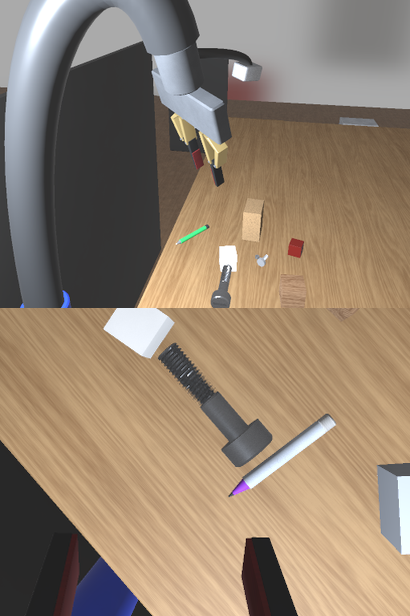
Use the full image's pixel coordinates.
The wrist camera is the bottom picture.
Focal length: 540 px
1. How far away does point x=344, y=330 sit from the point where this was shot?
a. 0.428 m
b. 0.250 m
a. 0.428 m
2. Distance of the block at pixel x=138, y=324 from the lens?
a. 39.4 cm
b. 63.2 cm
a. 39.4 cm
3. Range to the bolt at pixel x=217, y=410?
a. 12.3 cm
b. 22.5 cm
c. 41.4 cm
c. 41.4 cm
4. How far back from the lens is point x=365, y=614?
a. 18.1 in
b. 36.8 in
a. 18.1 in
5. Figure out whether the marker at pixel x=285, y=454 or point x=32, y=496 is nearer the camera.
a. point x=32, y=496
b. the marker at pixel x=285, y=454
b. the marker at pixel x=285, y=454
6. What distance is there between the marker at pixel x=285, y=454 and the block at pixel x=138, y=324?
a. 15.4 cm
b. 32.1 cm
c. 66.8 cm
a. 15.4 cm
